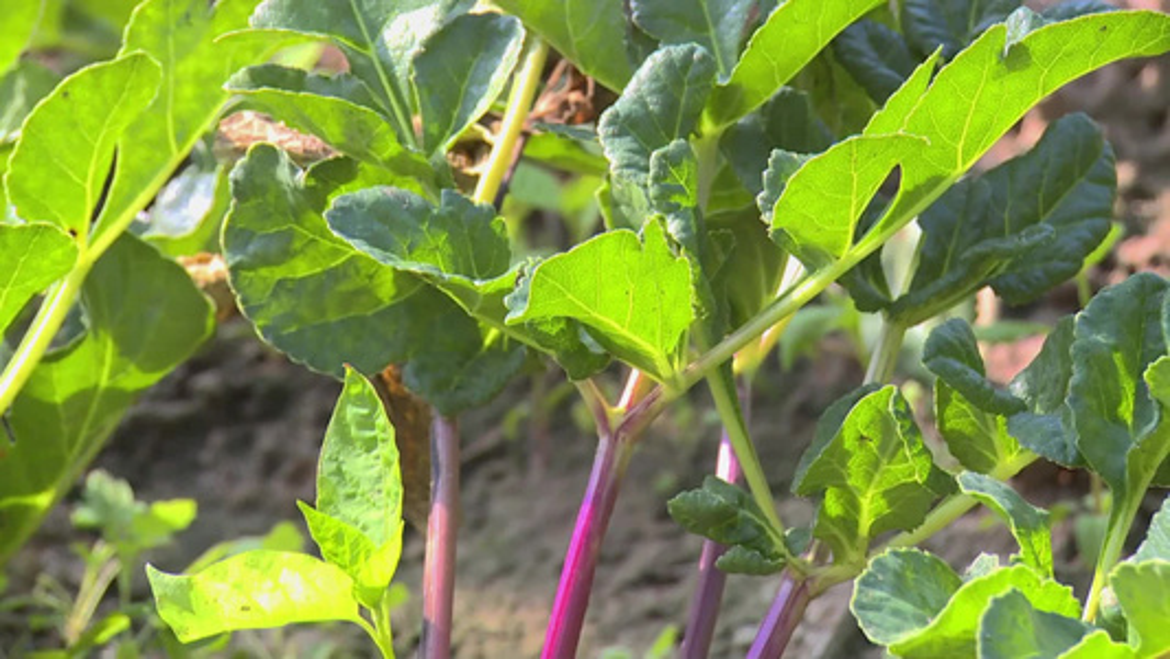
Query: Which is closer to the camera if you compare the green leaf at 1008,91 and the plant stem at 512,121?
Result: The green leaf.
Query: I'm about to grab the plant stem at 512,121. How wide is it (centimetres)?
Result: 0.6 centimetres.
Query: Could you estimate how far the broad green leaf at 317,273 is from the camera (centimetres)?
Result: 58.1 centimetres.
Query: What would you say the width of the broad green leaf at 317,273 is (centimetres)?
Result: 6.6 centimetres.
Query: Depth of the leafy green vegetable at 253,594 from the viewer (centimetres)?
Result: 50.5 centimetres.
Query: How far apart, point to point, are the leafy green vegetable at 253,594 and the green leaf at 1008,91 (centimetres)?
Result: 20.9 centimetres.
